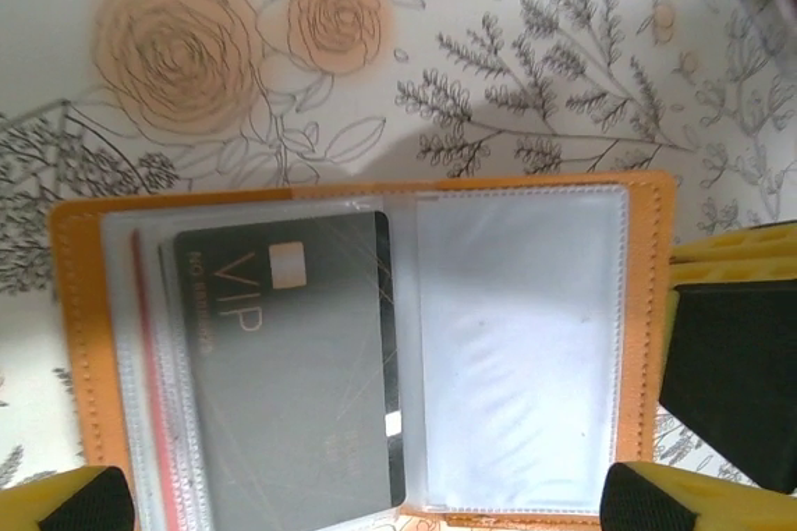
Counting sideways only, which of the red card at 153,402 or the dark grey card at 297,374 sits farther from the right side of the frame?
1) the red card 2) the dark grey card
1
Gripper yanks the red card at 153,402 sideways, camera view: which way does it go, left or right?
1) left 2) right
2
